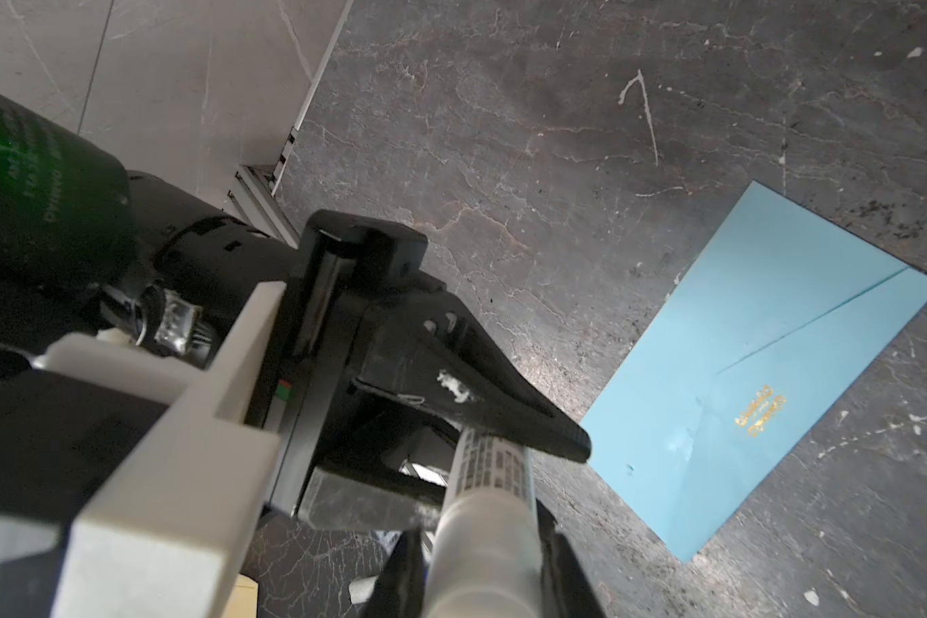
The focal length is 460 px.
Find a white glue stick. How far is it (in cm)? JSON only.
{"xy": [481, 613], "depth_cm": 7.3}
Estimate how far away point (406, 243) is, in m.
0.155
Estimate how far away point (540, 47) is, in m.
0.385
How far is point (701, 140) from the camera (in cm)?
31.4
